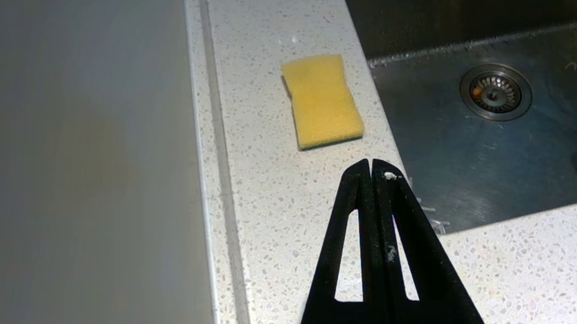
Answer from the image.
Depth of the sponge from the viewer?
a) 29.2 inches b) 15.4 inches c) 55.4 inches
b

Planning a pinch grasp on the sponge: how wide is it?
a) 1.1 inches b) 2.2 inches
b

